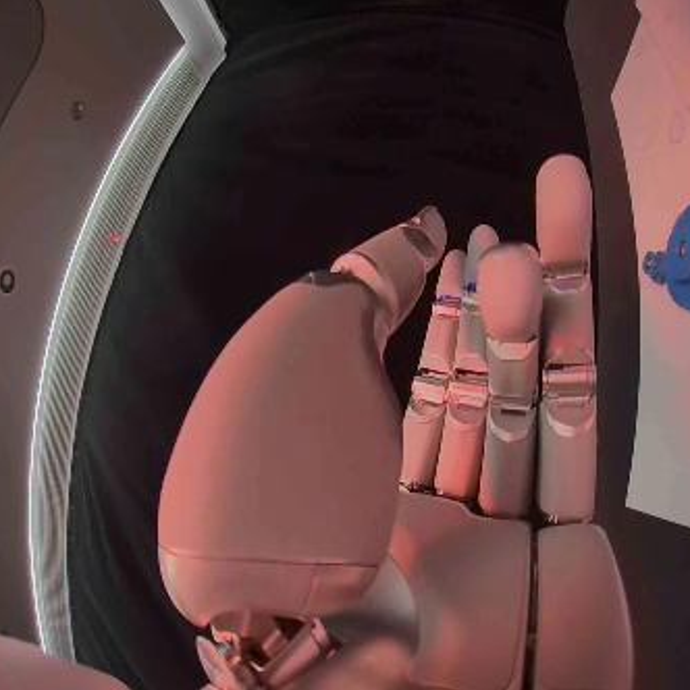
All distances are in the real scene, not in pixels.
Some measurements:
Prompt: Kindly provide the distance between the spot at (543, 136) and the spot at (177, 181). Round it. Reply in plain English.
Response: The segment joining the spot at (543, 136) and the spot at (177, 181) has a length of 136 cm.

Prompt: Is it more than 100 cm from the camera to the spot at (543, 136)? Answer yes or no.
Response: No.

Prompt: the depth at the spot at (516, 121)? Round it. Reply in plain English.
Response: The camera depth at the spot at (516, 121) is 59 cm.

Prompt: Camera-to-spot at (574, 107) range? Round it. Reply in plain English.
Response: The spot at (574, 107) appears at a camera distance of 53 cm.

Prompt: Does the spot at (177, 181) or the spot at (435, 163) sit farther from the camera? Reply in plain English.
Response: From the camera's viewpoint, the farther of the spot at (177, 181) and the spot at (435, 163) is the spot at (177, 181).

Prompt: how far apart the spot at (516, 121) and the spot at (582, 144)
Round it. Reply in plain English.
Response: A straight line from the spot at (516, 121) to the spot at (582, 144) would be 20 cm long.

Prompt: Would you say the spot at (526, 198) lies more than 27 cm from where the camera is? Answer yes or no.
Response: Yes.

